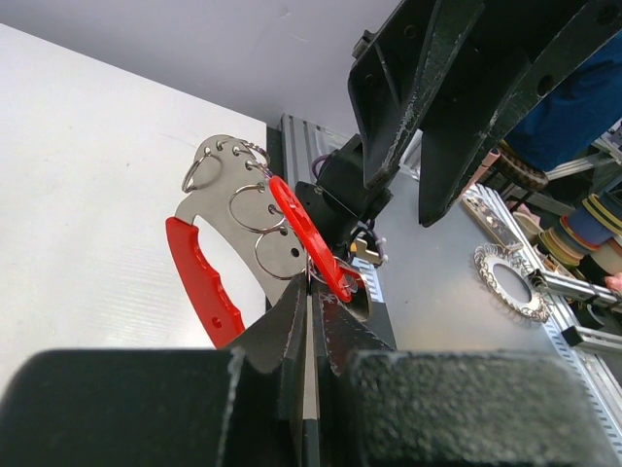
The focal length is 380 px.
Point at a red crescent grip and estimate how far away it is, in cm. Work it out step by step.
Position in the image: (221, 318)
Edges: (184, 287), (217, 271)
Span in the image = sqrt((217 - 184)^2 + (287 - 271)^2) = 37 px
Physical span: about 1.8 cm
Distance = focal length * physical span / span in the image = 380 * 1.8 / 37 = 18.5 cm
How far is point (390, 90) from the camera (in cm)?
18.6
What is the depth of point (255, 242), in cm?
15.9
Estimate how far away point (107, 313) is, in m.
0.34
